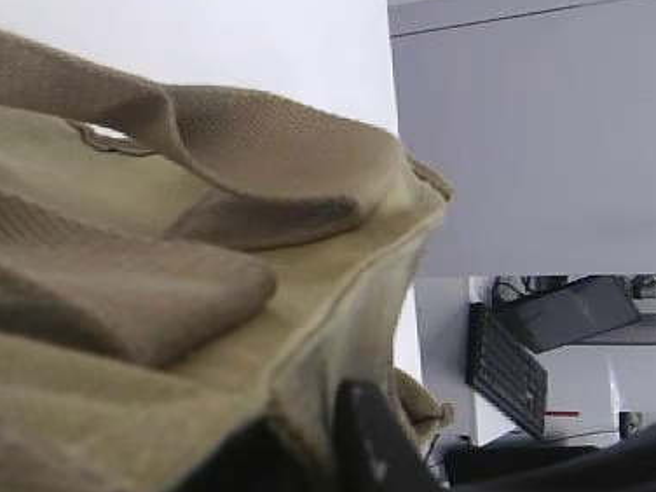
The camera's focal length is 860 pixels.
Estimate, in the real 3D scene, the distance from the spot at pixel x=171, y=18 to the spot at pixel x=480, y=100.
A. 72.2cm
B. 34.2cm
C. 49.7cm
A. 72.2cm
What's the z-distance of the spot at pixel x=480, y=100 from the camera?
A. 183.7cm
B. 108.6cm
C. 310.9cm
B. 108.6cm
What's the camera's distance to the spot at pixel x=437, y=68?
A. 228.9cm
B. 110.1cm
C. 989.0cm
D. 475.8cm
B. 110.1cm
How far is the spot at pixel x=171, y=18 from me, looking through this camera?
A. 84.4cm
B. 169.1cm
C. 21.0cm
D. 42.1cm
D. 42.1cm
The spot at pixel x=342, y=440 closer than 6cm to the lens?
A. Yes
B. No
B. No
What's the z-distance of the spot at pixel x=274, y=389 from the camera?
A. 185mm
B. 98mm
B. 98mm
